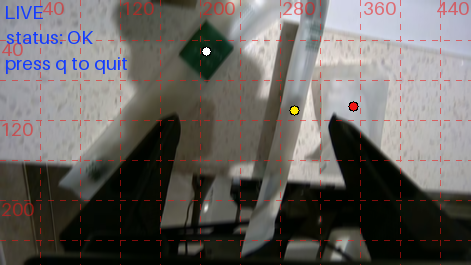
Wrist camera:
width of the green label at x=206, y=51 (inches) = 1.0
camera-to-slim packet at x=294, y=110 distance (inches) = 6.7
